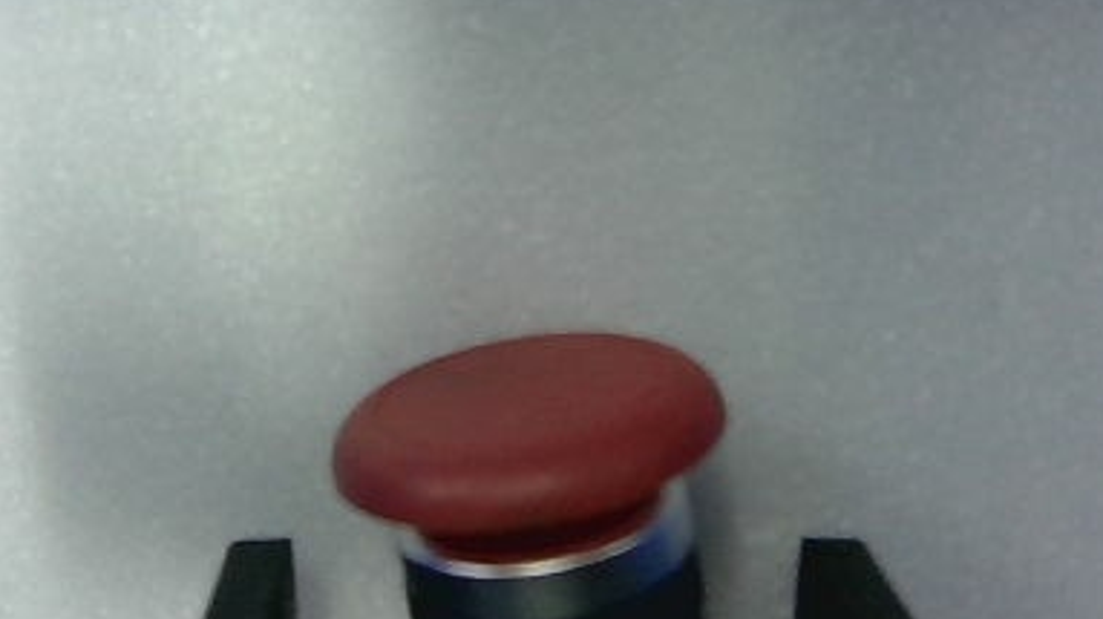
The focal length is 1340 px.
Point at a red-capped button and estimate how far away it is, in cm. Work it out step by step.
Location: (531, 444)
Endpoints: (335, 469), (724, 425)
Apparent span = √((724 - 335)² + (469 - 425)²) = 391 px
Physical span ≈ 3.6 cm
Distance = focal length · physical span / apparent span = 1340 · 3.6 / 391 = 12.3 cm
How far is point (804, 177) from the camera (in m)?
0.148
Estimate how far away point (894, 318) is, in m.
0.148
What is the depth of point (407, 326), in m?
0.151
